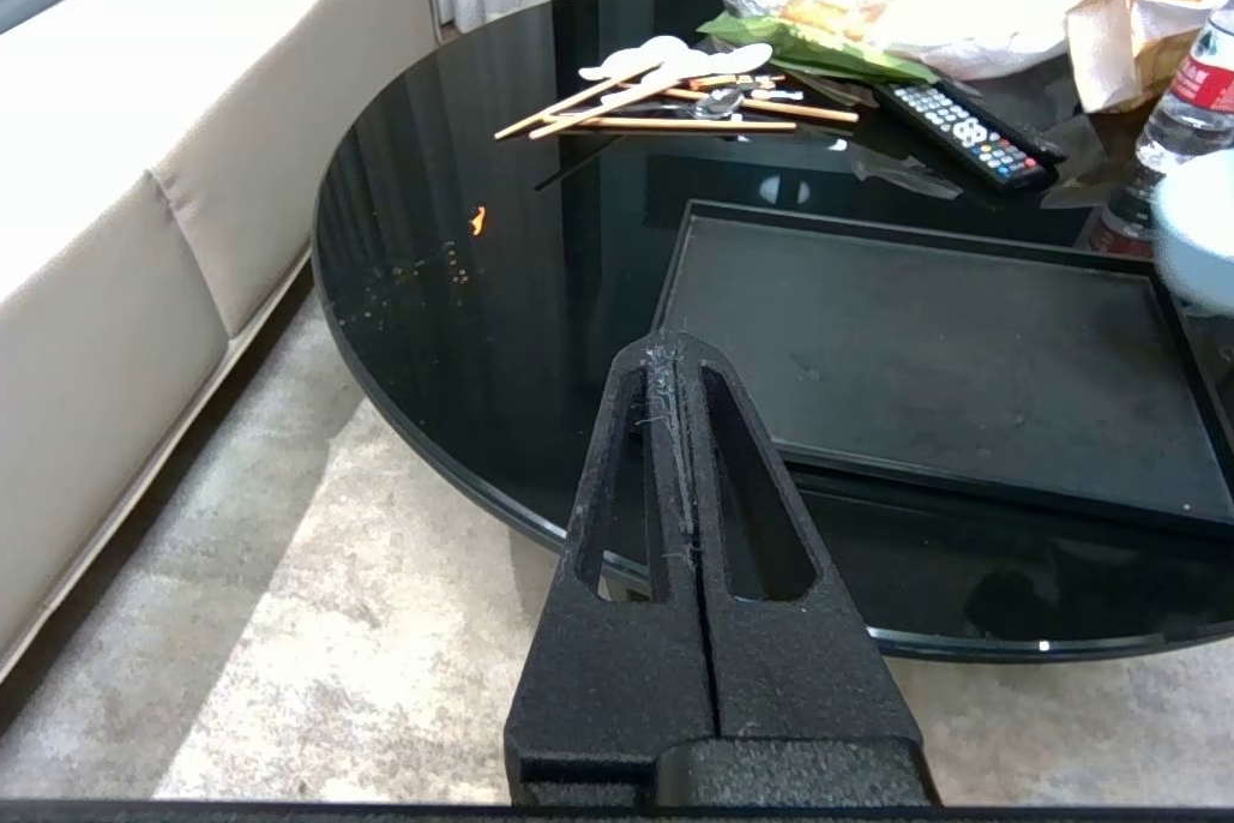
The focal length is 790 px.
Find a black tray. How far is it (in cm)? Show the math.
Pixel: (962, 362)
Opposite edges: (658, 311), (1219, 405)
Apparent size = √((1219 − 658)² + (405 − 311)²) = 569 px
Physical size ≈ 35.8 cm
Depth = focal length × physical size / apparent size = 790 × 35.8 / 569 = 49.7 cm
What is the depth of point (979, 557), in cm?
42.7
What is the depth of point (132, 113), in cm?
86.7
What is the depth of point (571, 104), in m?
0.80
